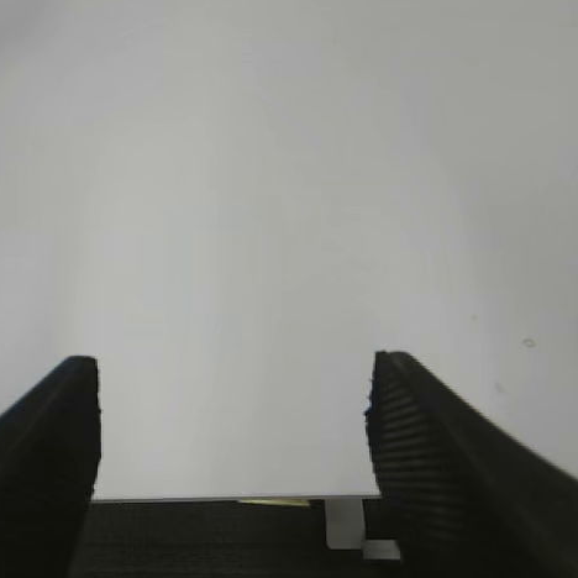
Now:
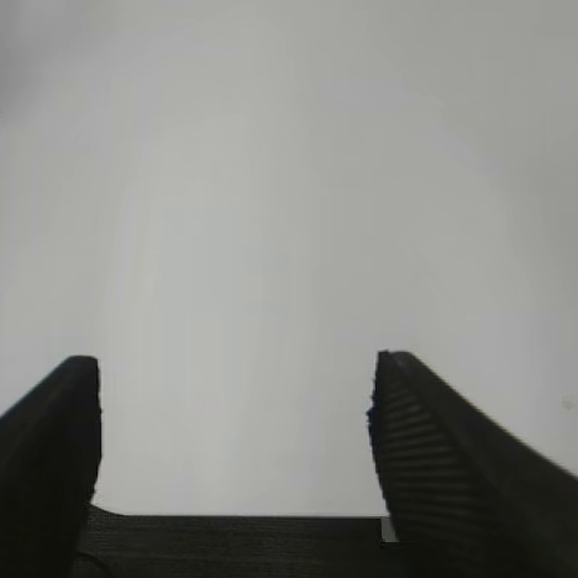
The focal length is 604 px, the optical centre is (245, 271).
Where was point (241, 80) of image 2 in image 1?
[189, 76]
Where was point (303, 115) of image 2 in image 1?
[248, 111]
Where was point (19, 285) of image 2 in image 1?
out of view
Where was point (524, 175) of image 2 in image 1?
[455, 172]
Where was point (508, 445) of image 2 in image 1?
on the gripper
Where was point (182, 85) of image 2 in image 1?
[130, 79]
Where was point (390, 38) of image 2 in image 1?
[333, 42]
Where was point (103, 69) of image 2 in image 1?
[50, 61]
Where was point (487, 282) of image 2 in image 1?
[420, 270]
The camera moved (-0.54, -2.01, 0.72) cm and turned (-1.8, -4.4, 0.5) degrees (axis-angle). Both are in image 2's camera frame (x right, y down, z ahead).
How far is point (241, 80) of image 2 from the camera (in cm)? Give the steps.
Same point in image 1: (189, 76)
Lens distortion: small
With the camera's turn undone = (189, 76) rotated by (1.8, 4.4, -0.5) degrees = (233, 56)
Shift in y = 56 − 80 = -24 px
Pixels from centre = 56 − 271 = -215 px
Depth = (focal length × move down − pixels from centre × move ahead) / shift = (604 × (-2.01) − (-215) × 0.72) / (-24) = (-1214.04 − (-154.8)) / (-24) = -1059.24 / (-24) = 44.1 cm
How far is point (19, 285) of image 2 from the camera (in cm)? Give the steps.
Same point in image 1: out of view, so can't triangulate
Depth by eye ≈ 37.2 cm
